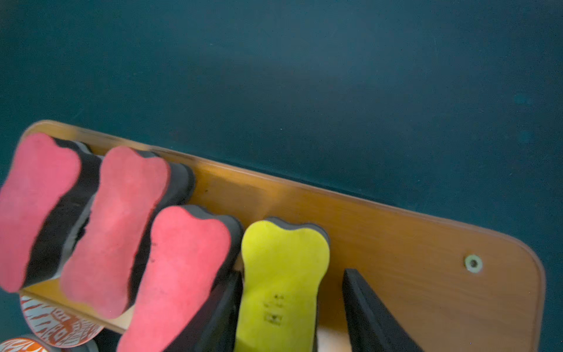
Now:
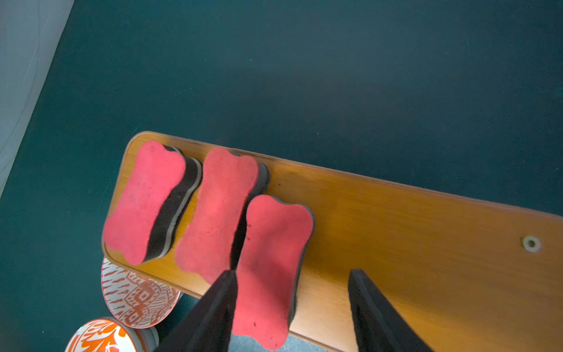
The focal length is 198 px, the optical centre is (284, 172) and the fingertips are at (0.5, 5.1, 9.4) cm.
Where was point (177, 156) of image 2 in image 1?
[71, 154]
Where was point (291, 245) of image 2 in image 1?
[202, 269]
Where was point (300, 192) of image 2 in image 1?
[229, 201]
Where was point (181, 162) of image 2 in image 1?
[76, 163]
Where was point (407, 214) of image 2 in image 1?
[346, 228]
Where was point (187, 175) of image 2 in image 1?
[85, 178]
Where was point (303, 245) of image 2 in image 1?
[217, 270]
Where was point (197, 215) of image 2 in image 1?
[90, 230]
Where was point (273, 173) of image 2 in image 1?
[200, 178]
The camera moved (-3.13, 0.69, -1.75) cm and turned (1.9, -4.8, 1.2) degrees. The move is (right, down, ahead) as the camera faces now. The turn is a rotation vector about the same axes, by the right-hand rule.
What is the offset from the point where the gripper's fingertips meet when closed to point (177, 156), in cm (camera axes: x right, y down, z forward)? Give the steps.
In image 1: (71, 154)
Lens distortion: small
With the camera's turn undone = (71, 154) rotated by (-1.9, 4.8, -1.2) degrees = (104, 166)
Disparity in x = 104 - 177 = -73 px
Pixels from centre = 104 - 284 = -180 px
Depth = (focal length * move right - pixels from centre * move ahead) / disparity = (198 * (-3.13) - (-180) * (-1.75)) / (-73) = (-619.74 - 315) / (-73) = -934.74 / (-73) = 12.8 cm
Right of the camera = (x - centre x) * depth / focal length = (177 - 284) * 12.8 / 198 = -6.9 cm
Down from the camera = (y - centre y) * depth / focal length = (156 - 172) * 12.8 / 198 = -1.0 cm
Offset = (right, down, depth) - fingertips = (-6.9, -1.0, 12.8) - (0.5, 5.1, 9.4) = (-7.4, -6.1, 3.4) cm
If I closed now, would that point be between the fingertips? no
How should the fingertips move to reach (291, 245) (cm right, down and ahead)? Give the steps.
In image 1: (202, 269)
Lens distortion: small
With the camera's turn undone = (202, 269) rotated by (-1.9, 4.8, -1.2) degrees = (222, 276)
Disparity in x = 222 - 291 = -69 px
Pixels from centre = 222 - 284 = -62 px
Depth = (focal length * move right - pixels from centre * move ahead) / disparity = (198 * (-3.13) - (-62) * (-1.75)) / (-69) = (-619.74 - 108.5) / (-69) = -728.24 / (-69) = 10.6 cm
Right of the camera ~ 0.4 cm
Down from the camera ~ 3.6 cm
Offset = (right, down, depth) - fingertips = (0.4, 3.6, 10.6) - (0.5, 5.1, 9.4) = (-0.1, -1.5, 1.2) cm
If I closed now, would that point be between the fingertips? no
